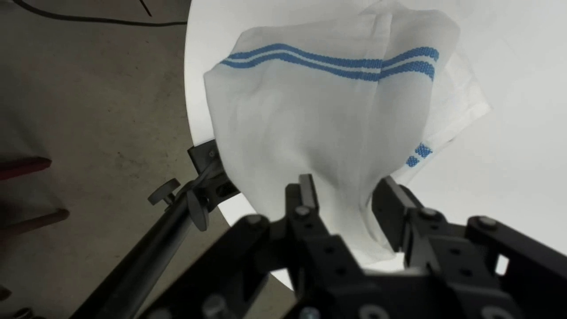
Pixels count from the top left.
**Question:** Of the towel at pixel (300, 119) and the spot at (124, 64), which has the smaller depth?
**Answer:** Between the towel at pixel (300, 119) and the spot at (124, 64), the one that comes first in depth is the towel at pixel (300, 119).

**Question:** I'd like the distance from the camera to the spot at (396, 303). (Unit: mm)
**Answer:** The depth of the spot at (396, 303) is 86 mm.

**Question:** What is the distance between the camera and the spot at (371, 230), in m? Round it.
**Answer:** The z-distance from the camera to the spot at (371, 230) is 0.17 m.

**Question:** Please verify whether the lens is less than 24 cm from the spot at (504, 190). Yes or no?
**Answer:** No.

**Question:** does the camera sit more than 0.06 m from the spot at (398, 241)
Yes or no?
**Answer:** Yes.

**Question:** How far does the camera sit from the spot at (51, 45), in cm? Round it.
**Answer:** From the viewpoint of this photo, the spot at (51, 45) is 120 cm away.

